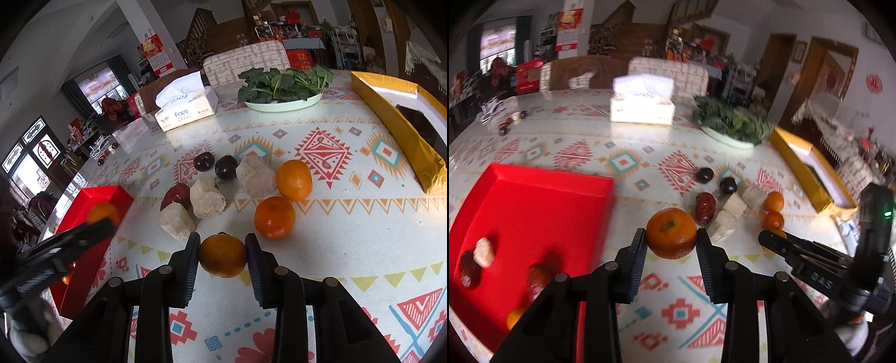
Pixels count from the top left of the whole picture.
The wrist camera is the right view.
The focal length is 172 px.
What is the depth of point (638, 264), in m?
0.088
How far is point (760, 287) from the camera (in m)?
0.064
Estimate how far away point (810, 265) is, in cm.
9.2
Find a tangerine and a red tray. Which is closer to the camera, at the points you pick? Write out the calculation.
Tangerine: pixel (671, 233), depth: about 10.3 cm
Red tray: pixel (533, 207), depth: about 17.1 cm
Compare the depths: 10.3 < 17.1
Closer: tangerine
